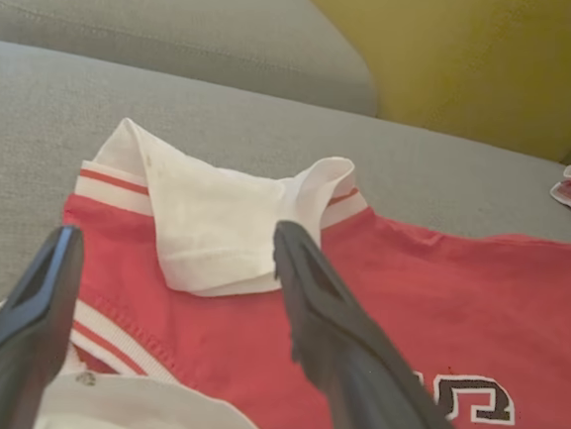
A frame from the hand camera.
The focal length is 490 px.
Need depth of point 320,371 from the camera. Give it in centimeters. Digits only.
8.7
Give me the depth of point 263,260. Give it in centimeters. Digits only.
21.9
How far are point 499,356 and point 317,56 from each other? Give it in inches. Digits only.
19.1
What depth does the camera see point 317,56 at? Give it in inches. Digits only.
26.0
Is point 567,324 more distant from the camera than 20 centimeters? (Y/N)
Y
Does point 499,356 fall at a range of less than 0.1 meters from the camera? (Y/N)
N
